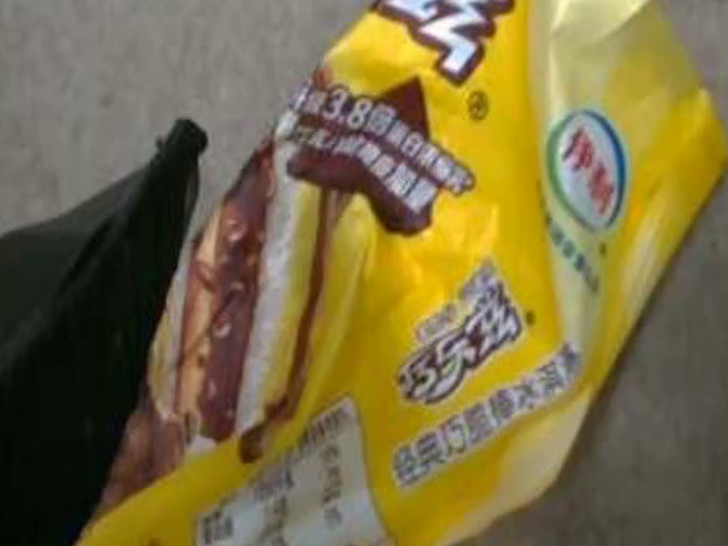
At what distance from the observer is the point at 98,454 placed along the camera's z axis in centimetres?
9.9

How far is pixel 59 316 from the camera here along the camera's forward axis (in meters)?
0.088

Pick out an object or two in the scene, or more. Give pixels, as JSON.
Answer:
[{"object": "yellow wrapper", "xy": [417, 305]}]

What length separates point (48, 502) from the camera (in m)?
0.089

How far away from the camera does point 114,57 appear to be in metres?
0.170

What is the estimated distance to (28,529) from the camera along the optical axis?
85mm

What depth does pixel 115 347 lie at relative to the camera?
10.1cm
